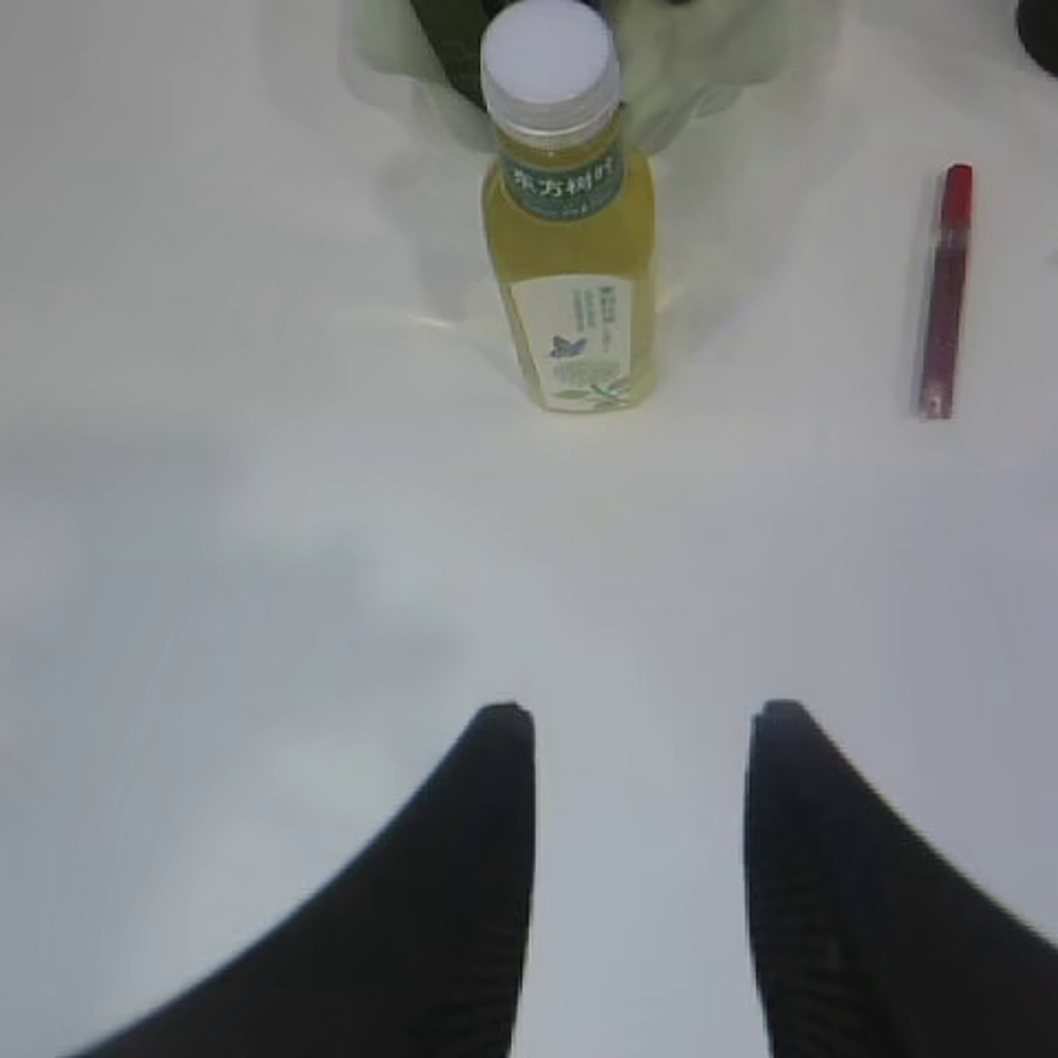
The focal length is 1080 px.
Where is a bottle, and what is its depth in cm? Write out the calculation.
Location: (567, 192)
Endpoints: (483, 207), (653, 204)
Apparent span = √((653 - 483)² + (207 - 204)²) = 170 px
Real span ≈ 5.9 cm
Distance = focal length × real span / apparent span = 1080 × 5.9 / 170 = 37.5 cm
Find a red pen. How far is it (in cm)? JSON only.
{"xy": [955, 230], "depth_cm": 51.2}
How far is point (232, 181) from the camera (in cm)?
54.2
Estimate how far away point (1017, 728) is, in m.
0.45
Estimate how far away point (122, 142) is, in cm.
55.2
